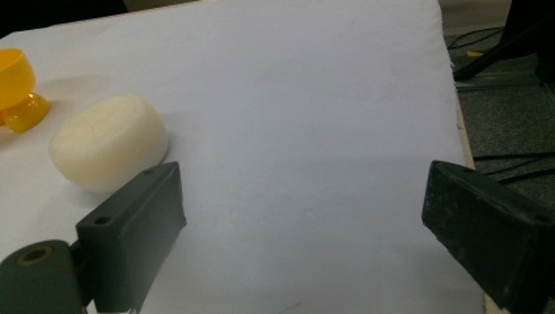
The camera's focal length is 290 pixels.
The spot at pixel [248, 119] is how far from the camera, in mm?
about 203 mm
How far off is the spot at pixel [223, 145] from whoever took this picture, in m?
about 0.189 m
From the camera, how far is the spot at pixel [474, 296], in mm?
about 103 mm
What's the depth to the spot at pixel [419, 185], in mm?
about 138 mm
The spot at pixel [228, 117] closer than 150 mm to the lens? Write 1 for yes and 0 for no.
0
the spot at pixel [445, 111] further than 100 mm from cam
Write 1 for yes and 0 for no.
1
